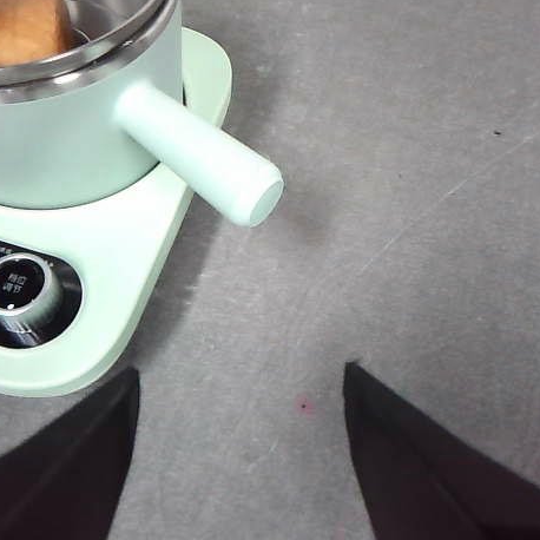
Query: Teleop question: on the wrist feed, do I drive up or down to aim at the orange-brown potato at x=13, y=14?
Result: up
Query: Range to the orange-brown potato at x=13, y=14, in cm?
Result: 24.1
Query: how far is the orange-brown potato at x=13, y=14 off the gripper centerline, left or right, in cm? Count right as positive.
Result: -10.3
Query: How far forward until the jaws are level with the steamer at x=32, y=129, in cm?
Result: 13.9
